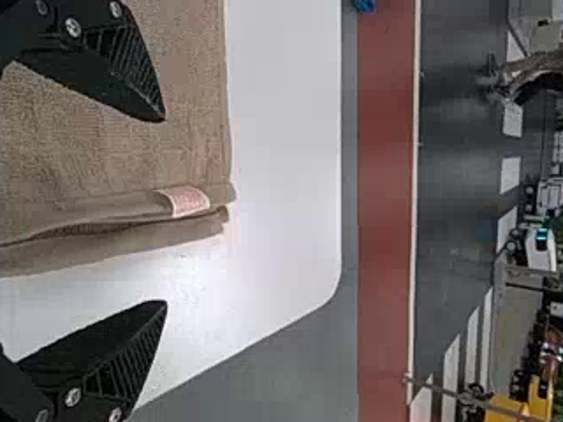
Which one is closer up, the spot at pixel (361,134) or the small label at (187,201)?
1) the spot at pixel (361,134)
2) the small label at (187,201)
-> 2
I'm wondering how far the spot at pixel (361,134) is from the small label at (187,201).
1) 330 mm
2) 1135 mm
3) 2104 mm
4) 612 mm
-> 3
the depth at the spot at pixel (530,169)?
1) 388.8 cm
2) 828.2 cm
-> 2
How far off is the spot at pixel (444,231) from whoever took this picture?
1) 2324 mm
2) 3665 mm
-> 2
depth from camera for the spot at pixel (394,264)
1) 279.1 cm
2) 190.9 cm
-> 1
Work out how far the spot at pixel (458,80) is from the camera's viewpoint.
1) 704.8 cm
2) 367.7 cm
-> 2
